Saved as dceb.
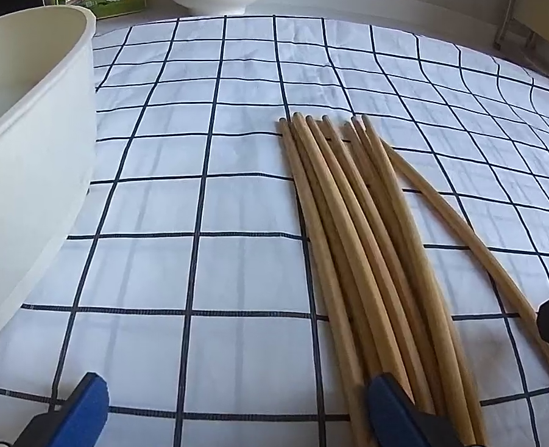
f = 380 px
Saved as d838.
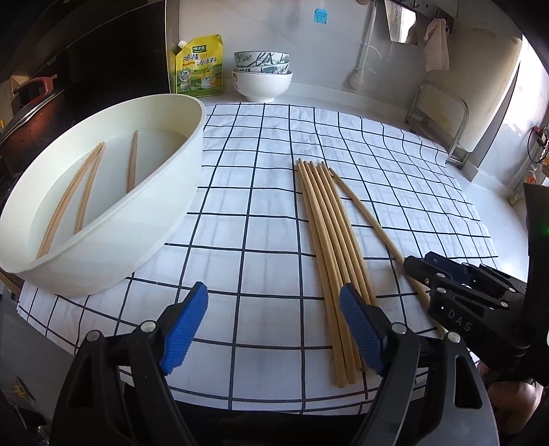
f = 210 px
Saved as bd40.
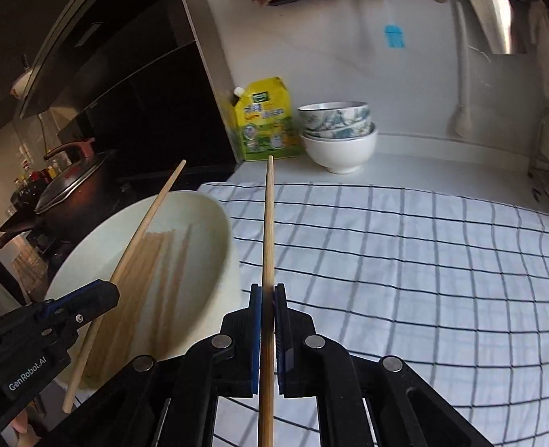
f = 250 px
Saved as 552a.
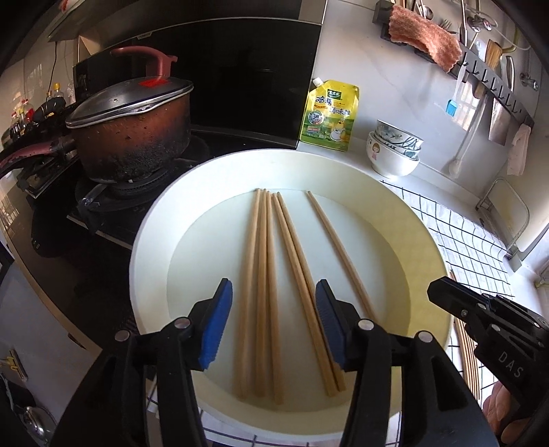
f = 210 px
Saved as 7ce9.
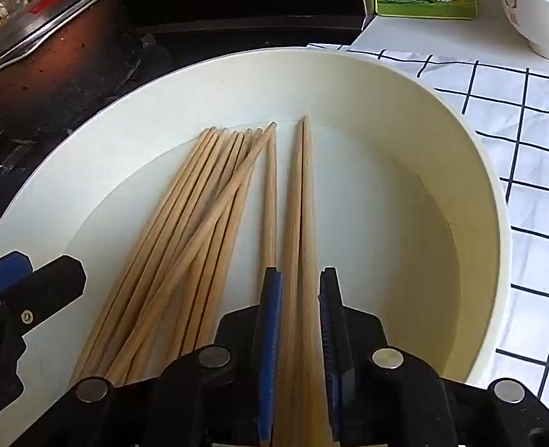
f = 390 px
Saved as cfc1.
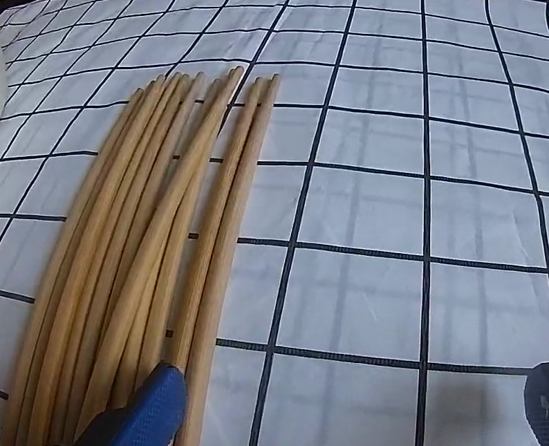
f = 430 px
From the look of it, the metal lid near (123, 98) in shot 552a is 150mm from the camera.
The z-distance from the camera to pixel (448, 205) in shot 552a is 428mm.
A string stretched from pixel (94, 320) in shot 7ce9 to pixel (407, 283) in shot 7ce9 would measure 183mm.
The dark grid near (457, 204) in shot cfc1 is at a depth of 152mm.
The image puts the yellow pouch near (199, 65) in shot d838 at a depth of 384mm.
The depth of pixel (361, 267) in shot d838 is 171mm.
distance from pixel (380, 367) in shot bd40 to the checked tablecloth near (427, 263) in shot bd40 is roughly 228mm
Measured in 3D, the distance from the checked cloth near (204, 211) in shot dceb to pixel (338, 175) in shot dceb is 69mm.
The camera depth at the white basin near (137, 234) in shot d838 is 118mm.
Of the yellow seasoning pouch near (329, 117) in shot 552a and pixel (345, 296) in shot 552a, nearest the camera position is pixel (345, 296) in shot 552a.
